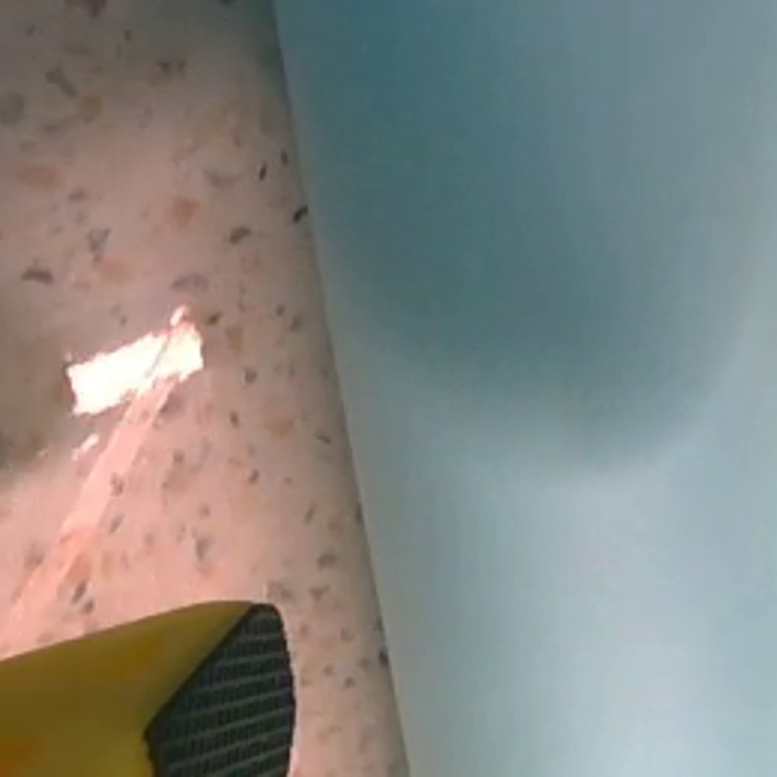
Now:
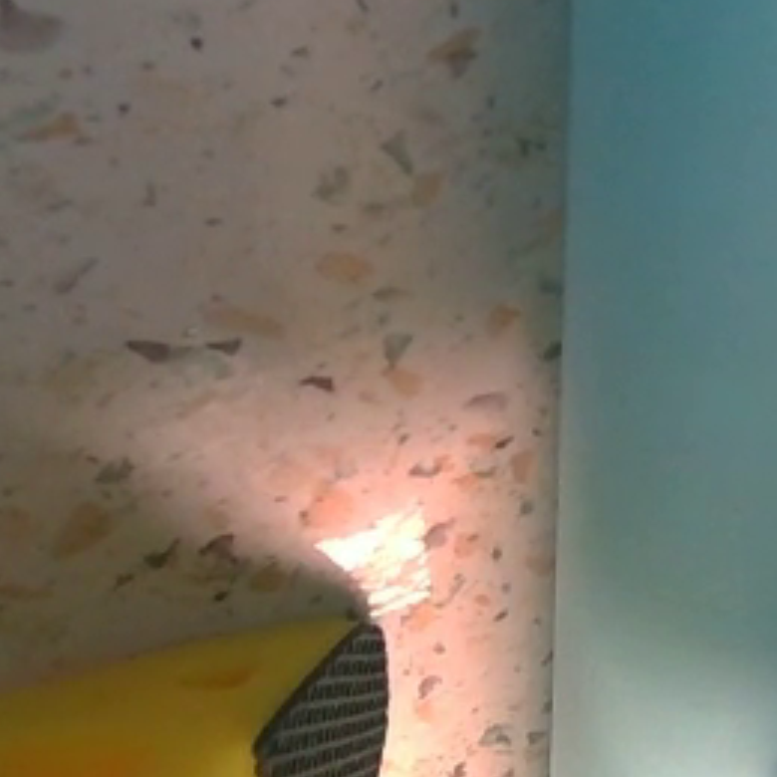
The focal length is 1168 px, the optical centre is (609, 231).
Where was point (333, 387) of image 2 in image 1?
[51, 278]
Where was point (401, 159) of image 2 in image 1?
[64, 85]
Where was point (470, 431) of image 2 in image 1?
[181, 309]
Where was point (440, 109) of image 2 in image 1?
[86, 42]
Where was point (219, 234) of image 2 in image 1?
out of view
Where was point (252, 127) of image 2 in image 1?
out of view
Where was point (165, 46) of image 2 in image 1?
out of view
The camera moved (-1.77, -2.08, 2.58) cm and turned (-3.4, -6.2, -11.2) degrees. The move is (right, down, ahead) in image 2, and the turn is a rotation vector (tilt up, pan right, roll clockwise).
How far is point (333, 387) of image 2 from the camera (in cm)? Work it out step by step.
Match in image 1: (51, 278)
Lens distortion: small
Corrected for the turn = (51, 278) rotated by (3.4, 6.2, 11.2) degrees = (206, 116)
Disparity in y = 116 - 387 = -271 px
Pixels from centre = 116 - 231 = -115 px
Depth = (focal length · move down - pixels from centre · move ahead) / disparity = (1168 · (-2.08) - (-115) · 2.58) / (-271) = (-2429.44 - (-296.7)) / (-271) = -2132.74 / (-271) = 7.9 cm
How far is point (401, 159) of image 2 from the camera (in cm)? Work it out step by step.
Match in image 1: (64, 85)
Lens distortion: small
Corrected for the turn = (64, 85) rotated by (3.4, 6.2, 11.2) degrees = (249, -66)
Disparity in y = -66 - 159 = -225 px
Pixels from centre = -66 - 231 = -297 px
Depth = (focal length · move down - pixels from centre · move ahead) / disparity = (1168 · (-2.08) - (-297) · 2.58) / (-225) = (-2429.44 - (-766.26)) / (-225) = -1663.18 / (-225) = 7.4 cm
